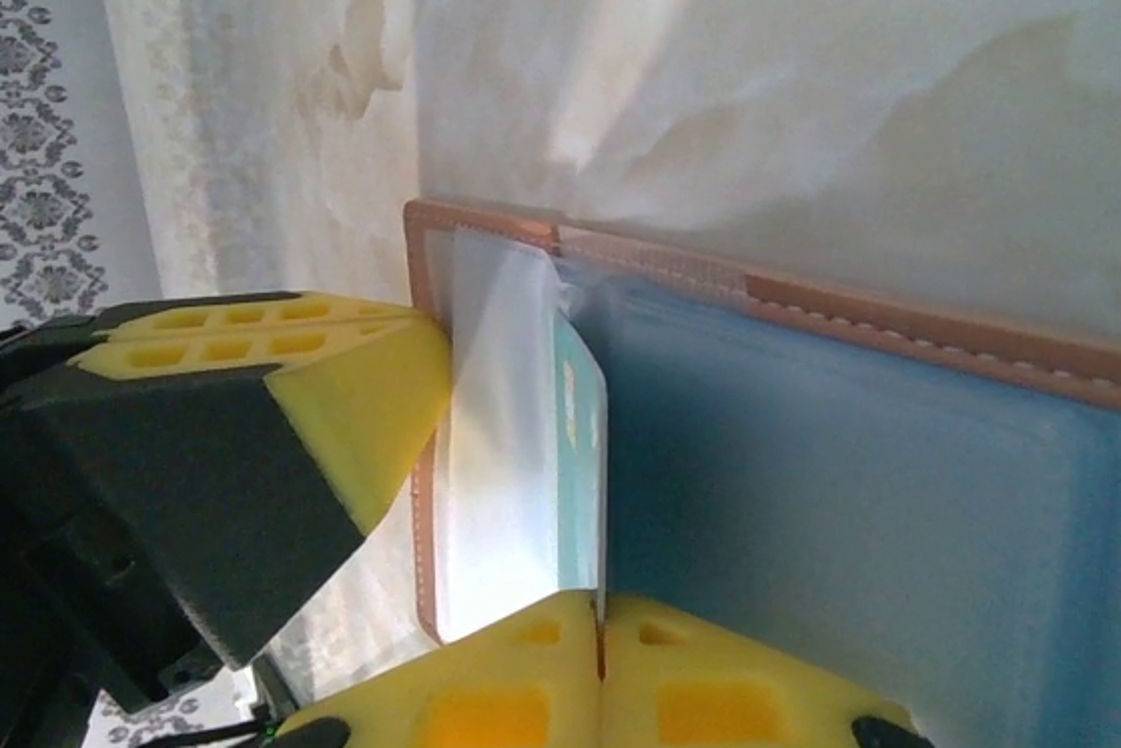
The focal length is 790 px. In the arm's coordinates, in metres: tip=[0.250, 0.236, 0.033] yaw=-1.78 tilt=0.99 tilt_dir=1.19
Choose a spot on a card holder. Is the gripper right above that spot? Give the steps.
Card holder: at (959, 510)
Going straight down, the gripper lands at: (716, 581)
Offset right in the picture ≈ 0.030 m
Offset up in the picture ≈ 0.025 m
Picture right, in the arm's axes = (cos(yaw), sin(yaw)) = (cos(-1.78), sin(-1.78)) = (-0.208, -0.978)
Picture up, in the arm's axes = (-sin(yaw), cos(yaw)) = (0.978, -0.208)
Move = offset right × picture right + offset up × picture up = 0.030 × (-0.208, -0.978) + 0.025 × (0.978, -0.208) = (0.018, -0.035) m
New position = tip + move = (0.250, 0.236) + (0.018, -0.035) = (0.268, 0.201) m
Length of the move = √(0.018² + (-0.035)²) = 0.039 m
Lined up (within 0.02 m)? 0.039 ≥ 0.02, so no
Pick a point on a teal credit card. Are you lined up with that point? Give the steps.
Teal credit card: at (580, 384)
Going straight down, the gripper lands at: (716, 581)
Offset right in the picture ≈ -0.026 m
Offset up in the picture ≈ 0.021 m
Picture right, in the arm's axes = (cos(yaw), sin(yaw)) = (cos(-1.78), sin(-1.78)) = (-0.208, -0.978)
Picture up, in the arm's axes = (-sin(yaw), cos(yaw)) = (0.978, -0.208)
Move = offset right × picture right + offset up × picture up = -0.026 × (-0.208, -0.978) + 0.021 × (0.978, -0.208) = (0.026, 0.021) m
New position = tip + move = (0.250, 0.236) + (0.026, 0.021) = (0.276, 0.257) m
Length of the move = √(0.026² + 0.021²) = 0.033 m
Lined up (within 0.02 m)? 0.033 ≥ 0.02, so no
